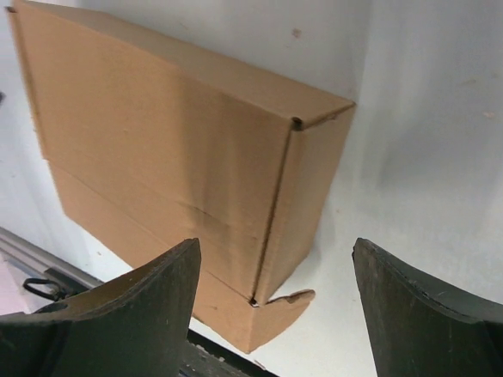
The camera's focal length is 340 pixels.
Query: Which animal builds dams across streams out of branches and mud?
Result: Beavers build dams out of branches and mud.
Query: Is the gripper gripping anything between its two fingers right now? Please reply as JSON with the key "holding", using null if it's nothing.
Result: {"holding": null}
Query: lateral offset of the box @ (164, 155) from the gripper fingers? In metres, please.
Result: 0.055 to the left
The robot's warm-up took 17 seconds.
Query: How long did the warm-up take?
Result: The warm-up took 17 seconds.
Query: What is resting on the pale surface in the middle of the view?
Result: A brown cardboard box is resting on the pale surface.
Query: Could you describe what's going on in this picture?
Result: A brown cardboard box with a loose flap at one end sits at an angle on a pale, slightly speckled surface. Two dark gripper fingers reach in from the bottom edge, spread apart. A dark bar runs along the lower left, with something pinkish beyond it.
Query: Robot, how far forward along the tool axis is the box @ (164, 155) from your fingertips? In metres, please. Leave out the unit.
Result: 0.046
